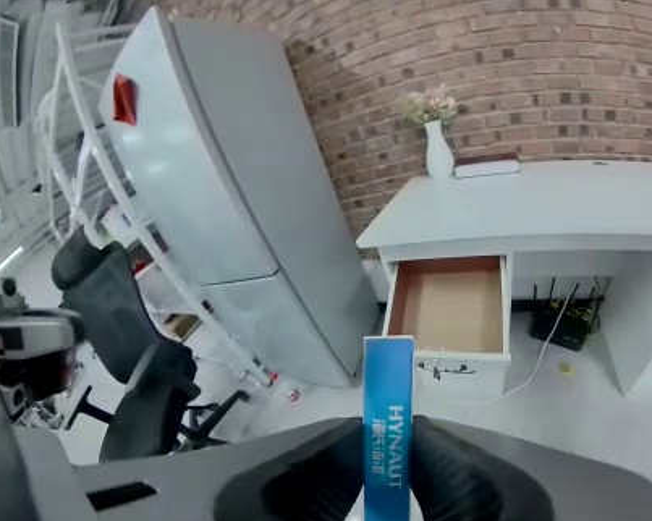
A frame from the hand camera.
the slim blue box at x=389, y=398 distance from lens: 8.9 centimeters
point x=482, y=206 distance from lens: 57.9 centimeters
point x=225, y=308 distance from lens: 116.0 centimeters
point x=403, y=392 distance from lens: 8.8 centimeters
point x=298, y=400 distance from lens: 122.8 centimeters
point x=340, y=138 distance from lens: 116.7 centimeters
